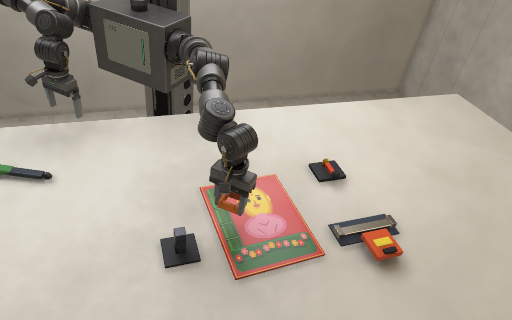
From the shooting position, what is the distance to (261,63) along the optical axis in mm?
2875

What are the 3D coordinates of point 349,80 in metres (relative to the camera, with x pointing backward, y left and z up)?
(-3.265, -0.821, 0.698)

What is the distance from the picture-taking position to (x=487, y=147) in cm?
154.0

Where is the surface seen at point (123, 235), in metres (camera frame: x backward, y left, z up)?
(-0.981, 0.350, -0.199)

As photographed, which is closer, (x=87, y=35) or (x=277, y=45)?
(x=87, y=35)

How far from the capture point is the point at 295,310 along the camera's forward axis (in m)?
0.874

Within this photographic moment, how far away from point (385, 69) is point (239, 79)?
1.362m

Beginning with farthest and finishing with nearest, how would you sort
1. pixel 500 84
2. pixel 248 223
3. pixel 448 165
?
pixel 500 84 > pixel 448 165 > pixel 248 223

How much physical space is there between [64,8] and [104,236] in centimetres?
91.1

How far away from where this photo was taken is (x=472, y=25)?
273.7 cm

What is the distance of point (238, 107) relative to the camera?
297.5 centimetres

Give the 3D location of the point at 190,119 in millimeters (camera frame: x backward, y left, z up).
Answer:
(-1441, 254, 157)

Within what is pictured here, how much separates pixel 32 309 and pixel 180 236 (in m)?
0.344

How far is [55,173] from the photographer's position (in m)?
1.129

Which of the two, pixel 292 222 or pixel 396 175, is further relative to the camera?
pixel 396 175

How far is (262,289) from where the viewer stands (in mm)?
906

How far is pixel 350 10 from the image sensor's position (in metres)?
2.834

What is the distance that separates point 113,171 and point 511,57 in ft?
8.648

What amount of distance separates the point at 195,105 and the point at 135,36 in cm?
153.0

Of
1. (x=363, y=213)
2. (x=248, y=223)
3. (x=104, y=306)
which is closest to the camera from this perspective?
(x=104, y=306)

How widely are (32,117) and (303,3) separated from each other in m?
2.056

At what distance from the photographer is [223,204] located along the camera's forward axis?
0.984 m

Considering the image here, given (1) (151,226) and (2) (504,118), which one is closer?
(1) (151,226)
